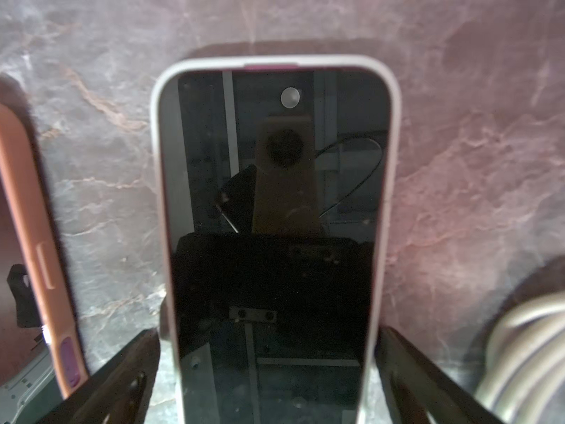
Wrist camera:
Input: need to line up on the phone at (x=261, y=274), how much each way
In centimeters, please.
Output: 0 left; 3 up
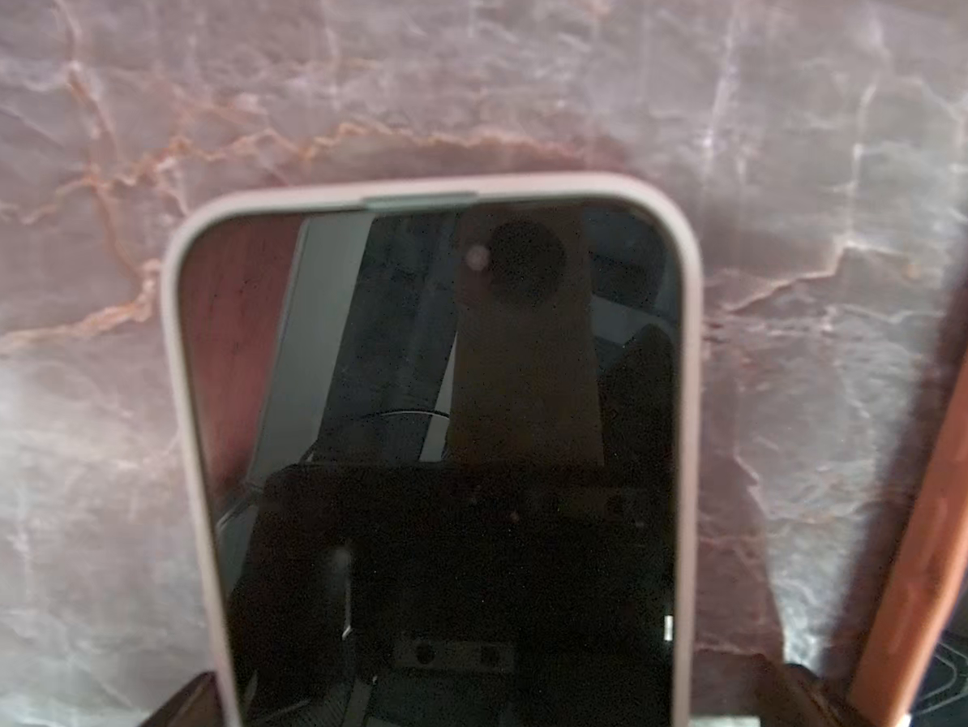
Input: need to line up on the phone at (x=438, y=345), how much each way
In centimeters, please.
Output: 1 left; 6 up
